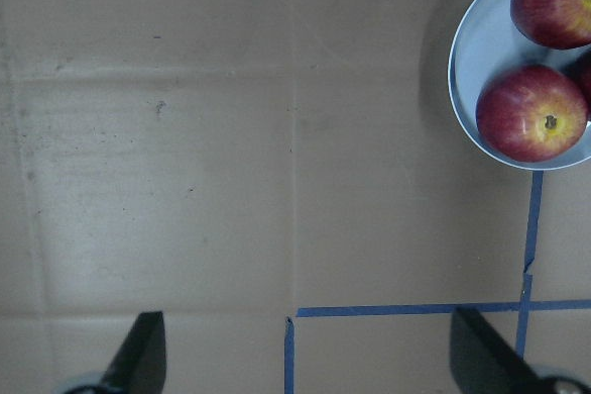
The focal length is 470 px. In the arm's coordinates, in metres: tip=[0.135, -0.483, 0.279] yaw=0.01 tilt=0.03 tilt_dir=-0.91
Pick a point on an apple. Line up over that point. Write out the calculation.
Apple: at (532, 110)
Where the gripper would land: (279, 175)
Error right in the picture ≈ 0.196 m
Error up in the picture ≈ 0.059 m
Picture right, in the arm's axes = (cos(yaw), sin(yaw)) = (cos(0.01), sin(0.01)) = (1.000, 0.010)
Picture up, in the arm's axes = (-sin(yaw), cos(yaw)) = (-0.010, 1.000)
Move = error right · picture right + error up · picture up = 0.196 · (1.000, 0.010) + 0.059 · (-0.010, 1.000) = (0.195, 0.061) m
New position = tip + move = (0.135, -0.483) + (0.195, 0.061) = (0.330, -0.422) m
Distance to move = √(0.195² + 0.061²) = 0.204 m
Lined up before moving (within 0.02 m)? 0.204 ≥ 0.02, so no
